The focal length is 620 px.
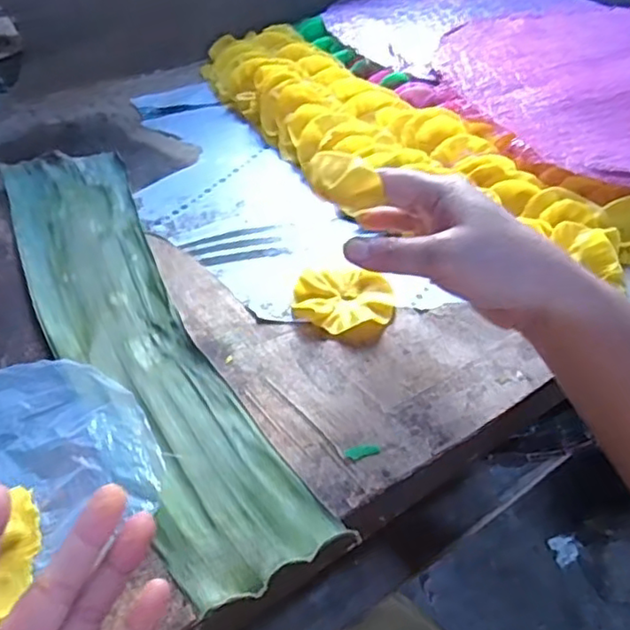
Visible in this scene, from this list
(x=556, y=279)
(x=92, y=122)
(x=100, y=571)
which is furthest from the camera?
(x=92, y=122)

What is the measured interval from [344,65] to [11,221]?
352 mm

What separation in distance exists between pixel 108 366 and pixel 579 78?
51.1 centimetres

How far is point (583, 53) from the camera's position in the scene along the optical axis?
0.65 metres

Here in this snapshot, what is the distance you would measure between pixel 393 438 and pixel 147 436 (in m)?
0.14

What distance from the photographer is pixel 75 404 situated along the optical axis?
374 millimetres

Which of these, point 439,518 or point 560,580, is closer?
point 439,518

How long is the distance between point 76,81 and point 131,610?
1.885 feet

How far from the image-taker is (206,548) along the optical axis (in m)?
0.31

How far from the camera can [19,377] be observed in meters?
0.38

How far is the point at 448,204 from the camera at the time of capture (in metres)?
0.33

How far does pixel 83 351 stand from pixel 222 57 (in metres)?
0.40

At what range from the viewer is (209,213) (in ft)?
1.70

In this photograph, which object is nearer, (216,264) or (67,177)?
(216,264)

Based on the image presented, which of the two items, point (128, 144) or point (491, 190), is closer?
point (491, 190)

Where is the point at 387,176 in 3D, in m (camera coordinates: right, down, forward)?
(0.041, -0.077, 0.350)

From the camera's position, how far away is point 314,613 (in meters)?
0.56

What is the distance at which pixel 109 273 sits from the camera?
46.4 cm

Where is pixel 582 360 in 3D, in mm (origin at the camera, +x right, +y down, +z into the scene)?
(139, 24, 318)

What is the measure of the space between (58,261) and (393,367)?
26.1cm

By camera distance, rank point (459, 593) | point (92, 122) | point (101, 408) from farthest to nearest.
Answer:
point (459, 593), point (92, 122), point (101, 408)

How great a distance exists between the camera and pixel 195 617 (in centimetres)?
28.9

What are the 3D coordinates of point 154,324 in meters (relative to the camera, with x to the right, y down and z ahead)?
(-0.108, 0.007, 0.425)
